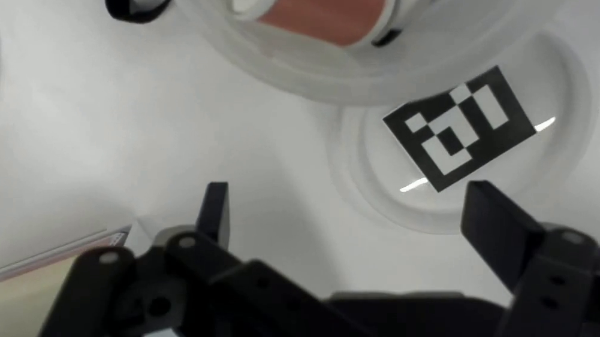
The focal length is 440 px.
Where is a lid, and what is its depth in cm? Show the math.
Position in the image: (500, 131)
Endpoints: (344, 196), (595, 97)
Size in the image = sqrt((595 - 344)^2 + (196 - 97)^2) = 270 px
True size ≈ 12.8 cm
Distance = focal length * true size / size in the image = 440 * 12.8 / 270 = 20.9 cm
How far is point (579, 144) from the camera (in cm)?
22.1
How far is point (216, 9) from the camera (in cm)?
11.3
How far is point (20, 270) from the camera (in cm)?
24.9
